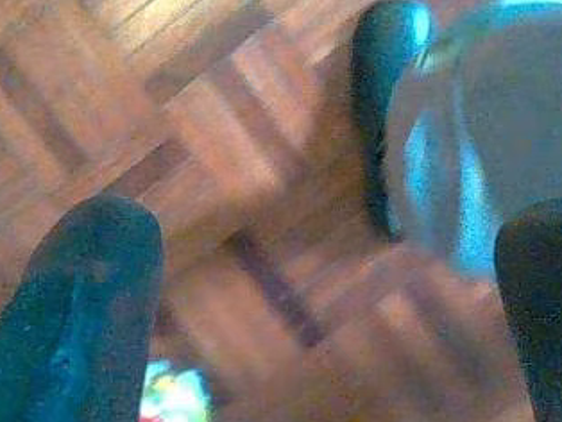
[INFO] farther object (the spot at (34, 394) | the spot at (215, 233)): spot at (215, 233)
[INFO] viewer distance to the spot at (328, 295) (millimeters): 654
[INFO] depth to the spot at (61, 179) (millimeters): 640
[INFO] the spot at (274, 81) camera depth (millimeters): 613
